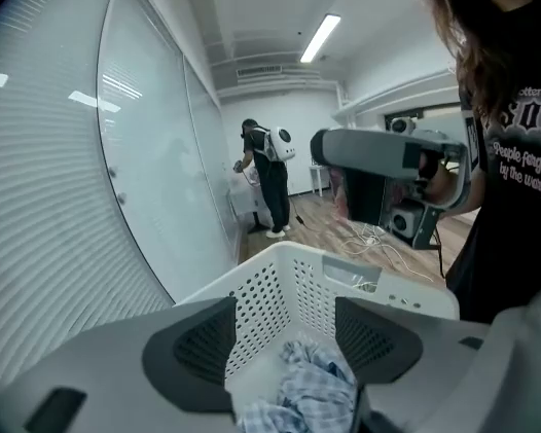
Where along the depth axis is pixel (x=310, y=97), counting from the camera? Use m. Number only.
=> 3.15
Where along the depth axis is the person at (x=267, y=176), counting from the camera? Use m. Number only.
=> 1.79
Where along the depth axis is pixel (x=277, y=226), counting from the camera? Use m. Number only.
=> 2.04
